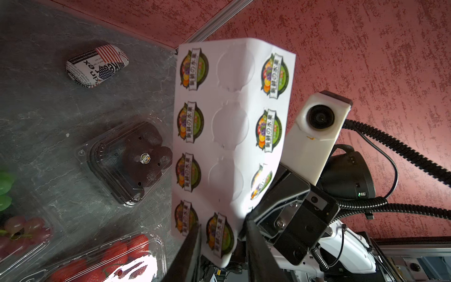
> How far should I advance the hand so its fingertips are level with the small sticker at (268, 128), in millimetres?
17 mm along the approach axis.
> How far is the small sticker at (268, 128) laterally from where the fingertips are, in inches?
Best guess: 0.9 in right.
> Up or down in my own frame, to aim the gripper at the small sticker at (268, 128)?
Go up.
